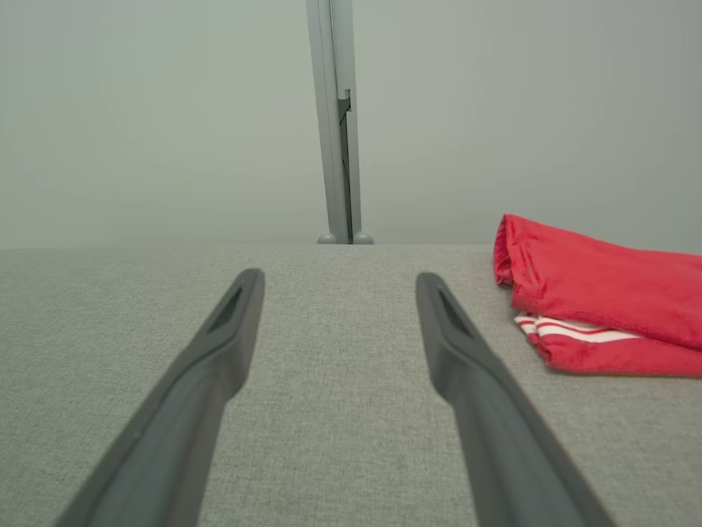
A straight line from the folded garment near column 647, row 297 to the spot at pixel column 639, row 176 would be 459 mm long.
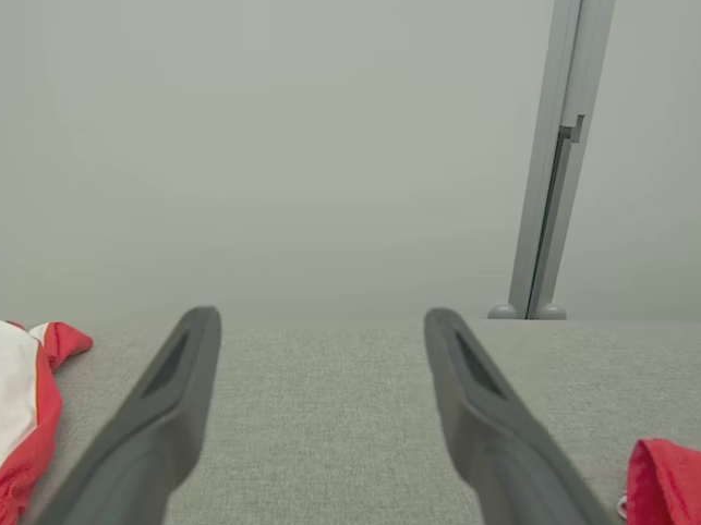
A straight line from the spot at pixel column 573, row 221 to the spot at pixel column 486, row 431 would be 714 mm long.
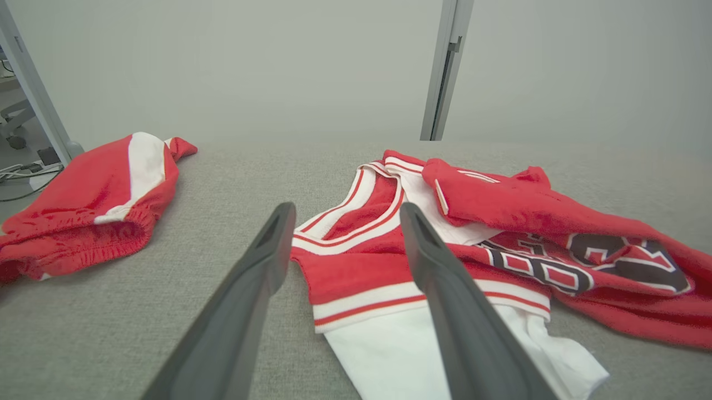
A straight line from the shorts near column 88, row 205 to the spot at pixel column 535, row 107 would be 906 mm long.
